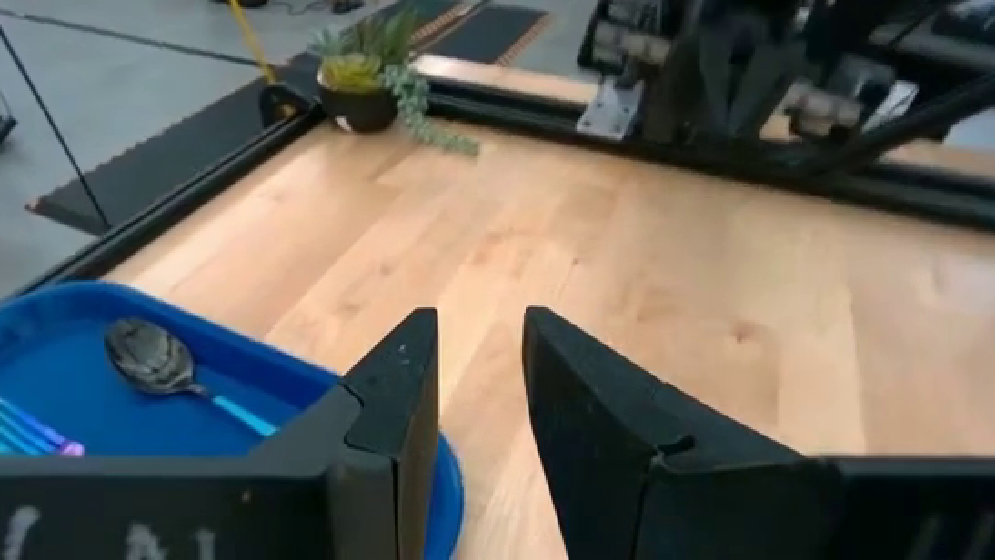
Which side border of the image, right or left, has more space between it and the spoon @ (151,357)?
A) left
B) right
B

If this photo were flipped left to right, which half would the spoon @ (151,357) appear in, right or left?
A) left
B) right
B

